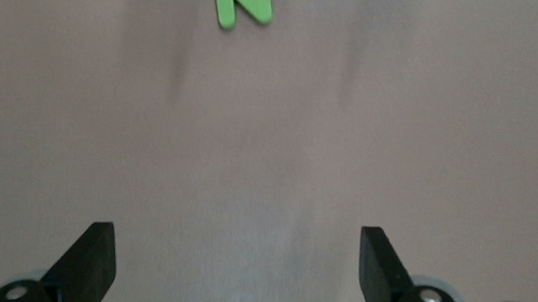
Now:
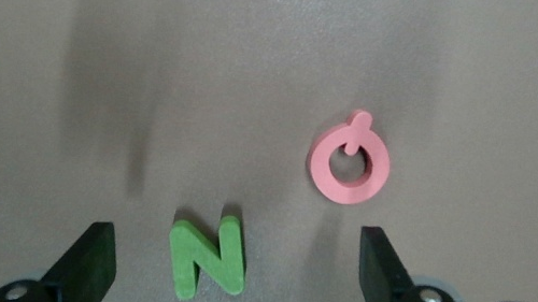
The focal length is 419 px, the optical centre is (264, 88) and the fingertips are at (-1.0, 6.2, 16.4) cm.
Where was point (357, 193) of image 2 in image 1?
out of view
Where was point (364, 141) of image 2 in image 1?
out of view
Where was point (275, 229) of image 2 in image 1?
out of view
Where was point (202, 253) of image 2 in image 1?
out of view
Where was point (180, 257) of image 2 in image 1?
out of view
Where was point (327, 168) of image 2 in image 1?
out of view
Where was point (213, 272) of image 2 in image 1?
[248, 3]
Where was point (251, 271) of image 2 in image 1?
out of view
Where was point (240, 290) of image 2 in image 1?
[269, 16]
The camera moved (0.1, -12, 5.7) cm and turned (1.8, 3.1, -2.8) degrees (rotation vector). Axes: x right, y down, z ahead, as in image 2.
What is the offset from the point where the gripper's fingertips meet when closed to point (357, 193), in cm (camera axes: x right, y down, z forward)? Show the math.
In image 1: out of view, so can't triangulate
Depth by eye ≈ 17.4 cm
Right of the camera = (x - centre x) · depth / focal length = (357 - 264) · 17.4 / 419 = 3.9 cm
Down from the camera = (y - centre y) · depth / focal length = (193 - 88) · 17.4 / 419 = 4.4 cm
From the fingertips = (right, down, depth) - fingertips = (3.9, 4.4, 17.4) - (-1.0, 6.2, 16.4) = (4.9, -1.8, 1.0) cm
Between the fingers? maybe
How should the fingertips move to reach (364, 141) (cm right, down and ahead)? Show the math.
In image 1: out of view, so can't triangulate
Depth by eye ≈ 17.3 cm
Right of the camera = (x - centre x) · depth / focal length = (364 - 264) · 17.3 / 419 = 4.1 cm
Down from the camera = (y - centre y) · depth / focal length = (141 - 88) · 17.3 / 419 = 2.2 cm
From the fingertips = (right, down, depth) - fingertips = (4.1, 2.2, 17.3) - (-1.0, 6.2, 16.4) = (5.1, -4.0, 0.9) cm
Between the fingers? no
